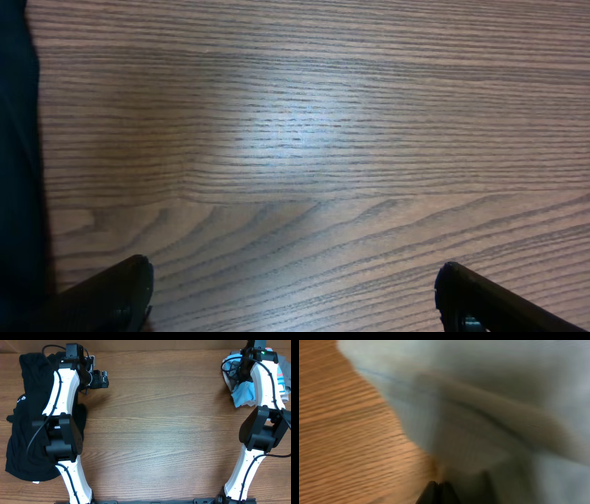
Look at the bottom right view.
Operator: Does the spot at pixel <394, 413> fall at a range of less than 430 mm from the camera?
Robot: yep
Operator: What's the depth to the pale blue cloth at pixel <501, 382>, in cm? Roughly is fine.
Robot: 19 cm
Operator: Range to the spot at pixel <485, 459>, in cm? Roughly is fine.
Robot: 19 cm
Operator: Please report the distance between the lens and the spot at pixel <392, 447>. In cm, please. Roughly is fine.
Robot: 19 cm
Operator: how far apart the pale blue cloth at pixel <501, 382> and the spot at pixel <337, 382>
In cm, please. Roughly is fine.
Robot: 16 cm
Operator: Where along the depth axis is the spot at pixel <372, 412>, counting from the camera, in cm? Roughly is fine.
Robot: 19 cm
